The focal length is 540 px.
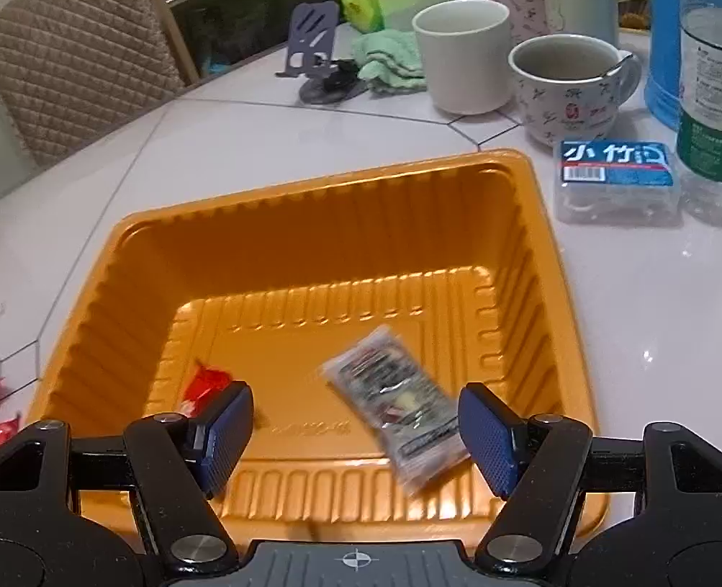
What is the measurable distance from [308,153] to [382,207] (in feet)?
0.61

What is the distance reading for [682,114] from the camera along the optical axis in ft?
0.93

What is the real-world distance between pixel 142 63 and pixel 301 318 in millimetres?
1044

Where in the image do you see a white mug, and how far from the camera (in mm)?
(462,55), 403 mm

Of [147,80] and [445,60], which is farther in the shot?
[147,80]

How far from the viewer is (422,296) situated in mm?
329

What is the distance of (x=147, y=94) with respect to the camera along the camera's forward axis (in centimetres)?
114.5

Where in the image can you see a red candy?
(203, 387)

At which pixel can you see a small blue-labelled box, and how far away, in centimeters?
[617,181], 31.4 centimeters

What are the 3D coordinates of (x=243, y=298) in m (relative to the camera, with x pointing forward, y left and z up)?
(0.367, 0.081, -0.004)

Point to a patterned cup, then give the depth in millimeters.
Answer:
(570, 87), 334 millimeters

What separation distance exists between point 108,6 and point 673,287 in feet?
3.99

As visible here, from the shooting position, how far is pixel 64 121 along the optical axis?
1093 millimetres

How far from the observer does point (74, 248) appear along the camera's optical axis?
0.47m

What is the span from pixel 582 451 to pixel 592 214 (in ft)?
0.95

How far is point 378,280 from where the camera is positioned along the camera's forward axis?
34.5 cm

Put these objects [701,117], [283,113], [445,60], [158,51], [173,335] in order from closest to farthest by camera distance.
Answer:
[701,117] → [173,335] → [445,60] → [283,113] → [158,51]

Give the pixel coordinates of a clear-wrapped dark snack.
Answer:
(394, 400)

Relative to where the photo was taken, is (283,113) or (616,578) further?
(283,113)

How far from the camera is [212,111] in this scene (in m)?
0.59

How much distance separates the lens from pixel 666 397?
24.8cm

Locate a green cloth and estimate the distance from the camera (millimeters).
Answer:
(390, 62), 497 millimeters

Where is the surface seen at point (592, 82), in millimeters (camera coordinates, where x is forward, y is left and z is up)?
(328, -160, 144)
